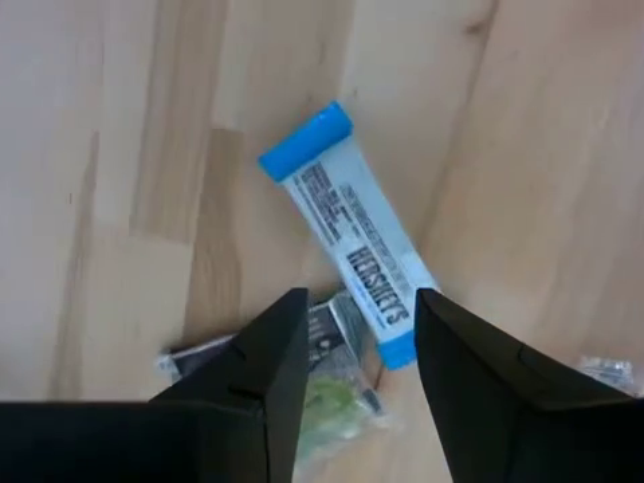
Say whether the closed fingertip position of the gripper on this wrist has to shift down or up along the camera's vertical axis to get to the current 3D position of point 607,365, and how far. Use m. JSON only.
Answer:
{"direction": "down", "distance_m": 0.027}

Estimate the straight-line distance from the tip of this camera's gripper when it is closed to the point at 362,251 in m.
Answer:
0.043

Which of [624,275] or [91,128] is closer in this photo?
[624,275]

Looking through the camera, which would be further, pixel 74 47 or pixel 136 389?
pixel 136 389

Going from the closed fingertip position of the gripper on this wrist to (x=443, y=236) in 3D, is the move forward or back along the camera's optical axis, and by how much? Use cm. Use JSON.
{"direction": "forward", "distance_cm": 4.6}

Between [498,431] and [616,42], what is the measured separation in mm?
131

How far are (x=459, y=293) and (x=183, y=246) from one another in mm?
107

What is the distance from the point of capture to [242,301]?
6.82 inches

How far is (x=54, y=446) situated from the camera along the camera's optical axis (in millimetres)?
34

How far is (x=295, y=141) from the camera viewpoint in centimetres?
14.6

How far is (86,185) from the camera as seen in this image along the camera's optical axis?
0.174m

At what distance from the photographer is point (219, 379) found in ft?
0.208

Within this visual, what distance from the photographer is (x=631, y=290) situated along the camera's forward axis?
14.9cm

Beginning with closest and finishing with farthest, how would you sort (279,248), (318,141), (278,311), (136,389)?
(278,311) < (318,141) < (279,248) < (136,389)

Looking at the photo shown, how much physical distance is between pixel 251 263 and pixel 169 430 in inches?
5.36

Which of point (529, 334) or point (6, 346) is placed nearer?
point (529, 334)

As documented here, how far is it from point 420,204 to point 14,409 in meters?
0.136

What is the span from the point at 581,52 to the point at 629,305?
0.087 metres

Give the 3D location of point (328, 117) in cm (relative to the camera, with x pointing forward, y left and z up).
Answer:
(14.3, -0.2, 4.1)

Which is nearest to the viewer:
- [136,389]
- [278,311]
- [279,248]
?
[278,311]

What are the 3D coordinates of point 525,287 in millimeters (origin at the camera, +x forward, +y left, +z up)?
(154, -73, -17)

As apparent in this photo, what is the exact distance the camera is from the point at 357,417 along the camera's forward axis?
6.53 inches

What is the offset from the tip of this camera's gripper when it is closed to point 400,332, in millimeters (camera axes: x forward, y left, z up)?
(45, -15, -14)

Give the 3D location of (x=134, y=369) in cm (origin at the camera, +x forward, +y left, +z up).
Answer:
(18.8, 8.0, -5.5)

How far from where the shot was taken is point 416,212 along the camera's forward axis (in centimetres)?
15.5

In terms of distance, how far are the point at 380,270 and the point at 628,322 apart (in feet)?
0.297

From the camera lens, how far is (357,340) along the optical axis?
0.161 meters
